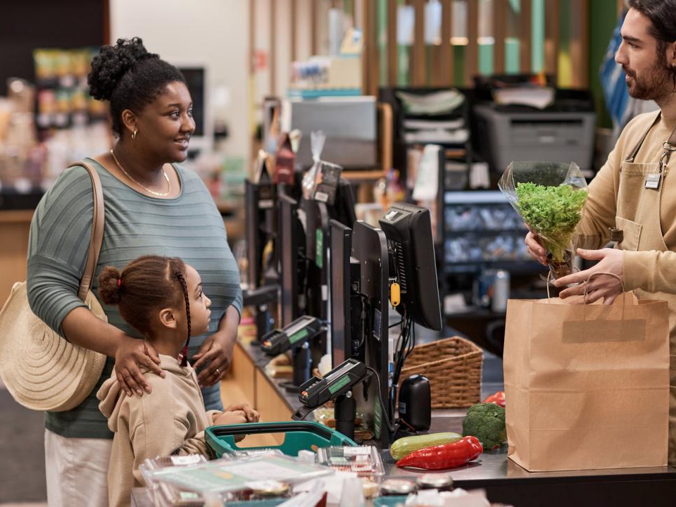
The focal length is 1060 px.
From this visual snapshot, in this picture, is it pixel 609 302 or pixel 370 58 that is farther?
pixel 370 58

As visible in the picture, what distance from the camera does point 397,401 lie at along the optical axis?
2799 mm

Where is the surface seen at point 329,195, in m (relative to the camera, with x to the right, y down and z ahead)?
(-0.03, -0.19, 3.42)

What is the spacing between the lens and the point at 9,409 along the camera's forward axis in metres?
6.88

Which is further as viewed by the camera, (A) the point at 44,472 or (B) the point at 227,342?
(A) the point at 44,472

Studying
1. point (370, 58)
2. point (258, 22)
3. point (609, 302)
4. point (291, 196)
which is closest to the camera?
point (609, 302)

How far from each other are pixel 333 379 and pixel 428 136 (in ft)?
10.9

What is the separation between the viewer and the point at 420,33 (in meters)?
6.81

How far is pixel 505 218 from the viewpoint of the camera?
230 inches

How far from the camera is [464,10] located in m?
7.06

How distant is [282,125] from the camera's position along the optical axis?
5289mm

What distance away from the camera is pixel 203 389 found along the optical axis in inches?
110

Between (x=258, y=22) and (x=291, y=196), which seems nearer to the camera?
(x=291, y=196)

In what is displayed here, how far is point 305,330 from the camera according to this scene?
3.28m

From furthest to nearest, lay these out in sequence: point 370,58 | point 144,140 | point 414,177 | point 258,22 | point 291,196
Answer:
point 258,22
point 370,58
point 414,177
point 291,196
point 144,140

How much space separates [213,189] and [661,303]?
26.3 feet

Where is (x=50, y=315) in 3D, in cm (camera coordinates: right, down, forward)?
(-68, 15, 256)

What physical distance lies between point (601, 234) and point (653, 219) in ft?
1.21

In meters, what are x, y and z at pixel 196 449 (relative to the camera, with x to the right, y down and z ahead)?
(-0.30, 0.42, 2.26)

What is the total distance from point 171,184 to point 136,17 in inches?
323

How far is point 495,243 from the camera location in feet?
19.1

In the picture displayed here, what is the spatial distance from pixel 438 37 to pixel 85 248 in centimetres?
479

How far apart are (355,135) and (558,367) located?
10.7ft
